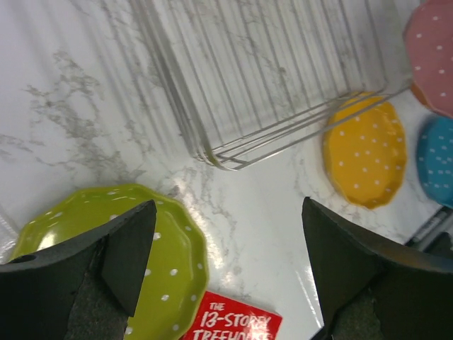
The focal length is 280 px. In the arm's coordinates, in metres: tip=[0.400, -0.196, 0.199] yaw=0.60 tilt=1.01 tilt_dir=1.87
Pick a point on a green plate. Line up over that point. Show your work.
Green plate: at (175, 281)
Going straight down, the gripper lands at: (163, 197)
Gap right in the picture: about 0.017 m
Gap up in the picture: about -0.097 m
Picture right, in the arm's axes = (cos(yaw), sin(yaw)) = (cos(0.60), sin(0.60)) = (0.825, 0.565)
Picture up, in the arm's axes = (-sin(yaw), cos(yaw)) = (-0.565, 0.825)
Move = gap right * picture right + gap up * picture up = 0.017 * (0.825, 0.565) + (-0.097) * (-0.565, 0.825) = (0.069, -0.070) m
Goal = tip + move = (0.400, -0.196) + (0.069, -0.070) = (0.469, -0.266) m
Length of the move = sqrt(0.069^2 + (-0.070)^2) = 0.098 m
Lined up already (within 0.02 m)? 0.098 >= 0.02, so no
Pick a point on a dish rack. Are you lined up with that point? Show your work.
Dish rack: at (255, 72)
Going straight down, the gripper lands at: (163, 197)
Gap right in the picture: about 0.128 m
Gap up in the picture: about 0.168 m
Picture right, in the arm's axes = (cos(yaw), sin(yaw)) = (cos(0.60), sin(0.60)) = (0.825, 0.565)
Picture up, in the arm's axes = (-sin(yaw), cos(yaw)) = (-0.565, 0.825)
Move = gap right * picture right + gap up * picture up = 0.128 * (0.825, 0.565) + 0.168 * (-0.565, 0.825) = (0.011, 0.211) m
Goal = tip + move = (0.400, -0.196) + (0.011, 0.211) = (0.411, 0.015) m
Length of the move = sqrt(0.011^2 + 0.211^2) = 0.211 m
Lined up (within 0.02 m)? 0.211 >= 0.02, so no
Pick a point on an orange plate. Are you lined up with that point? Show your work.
Orange plate: at (365, 156)
Going straight down, the gripper lands at: (163, 197)
Gap right in the picture: about 0.342 m
Gap up in the picture: about 0.062 m
Picture right, in the arm's axes = (cos(yaw), sin(yaw)) = (cos(0.60), sin(0.60)) = (0.825, 0.565)
Picture up, in the arm's axes = (-sin(yaw), cos(yaw)) = (-0.565, 0.825)
Move = gap right * picture right + gap up * picture up = 0.342 * (0.825, 0.565) + 0.062 * (-0.565, 0.825) = (0.247, 0.244) m
Goal = tip + move = (0.400, -0.196) + (0.247, 0.244) = (0.647, 0.048) m
Length of the move = sqrt(0.247^2 + 0.244^2) = 0.347 m
Lined up (within 0.02 m)? 0.347 >= 0.02, so no
